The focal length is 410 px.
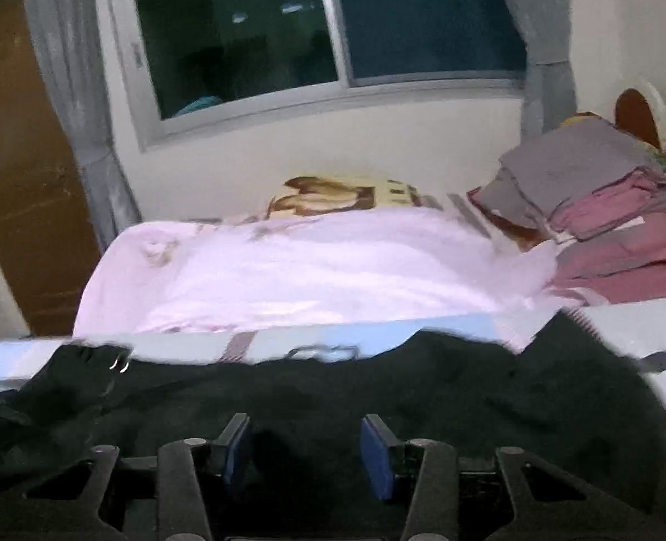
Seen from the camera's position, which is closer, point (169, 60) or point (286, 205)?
point (286, 205)

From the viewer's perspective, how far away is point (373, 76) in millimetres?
1494

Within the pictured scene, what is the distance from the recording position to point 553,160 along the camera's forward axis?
118.6cm

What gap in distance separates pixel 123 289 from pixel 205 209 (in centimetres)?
89.8

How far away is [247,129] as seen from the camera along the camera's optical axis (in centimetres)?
156.3

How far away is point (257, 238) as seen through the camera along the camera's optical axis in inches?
25.23

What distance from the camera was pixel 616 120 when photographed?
1.323m

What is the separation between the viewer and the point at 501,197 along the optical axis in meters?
1.327

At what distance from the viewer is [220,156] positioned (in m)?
1.606

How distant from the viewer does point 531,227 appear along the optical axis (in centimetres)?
110.4

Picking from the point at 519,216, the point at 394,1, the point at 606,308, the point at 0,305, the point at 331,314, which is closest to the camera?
the point at 606,308

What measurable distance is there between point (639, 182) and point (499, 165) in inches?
27.12

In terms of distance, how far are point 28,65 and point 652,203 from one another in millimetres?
2391

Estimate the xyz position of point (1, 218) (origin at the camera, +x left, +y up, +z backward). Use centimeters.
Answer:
(173.5, 34.7, -168.2)

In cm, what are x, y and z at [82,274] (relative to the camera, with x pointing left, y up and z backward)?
(122.2, 1.3, -178.2)

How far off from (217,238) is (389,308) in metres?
0.339

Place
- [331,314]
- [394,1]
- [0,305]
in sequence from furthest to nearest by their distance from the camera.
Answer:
[0,305], [394,1], [331,314]

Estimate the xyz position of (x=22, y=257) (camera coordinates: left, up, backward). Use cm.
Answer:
(164.2, 13.2, -177.3)

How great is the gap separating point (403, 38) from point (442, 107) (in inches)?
12.34

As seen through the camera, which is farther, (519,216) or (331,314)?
(519,216)

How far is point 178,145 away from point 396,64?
0.923 meters

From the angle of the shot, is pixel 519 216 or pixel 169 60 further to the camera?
pixel 169 60

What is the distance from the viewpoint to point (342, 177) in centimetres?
141.9
